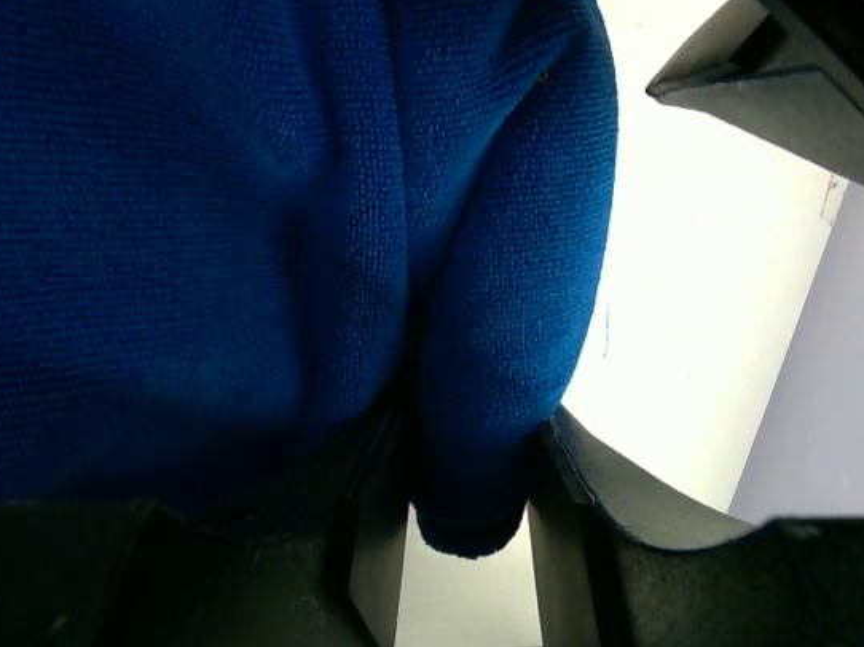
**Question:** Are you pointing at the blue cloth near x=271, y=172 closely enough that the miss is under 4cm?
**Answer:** Nope

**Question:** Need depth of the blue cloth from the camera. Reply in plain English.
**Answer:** The blue cloth has a depth from the camera of 10cm.

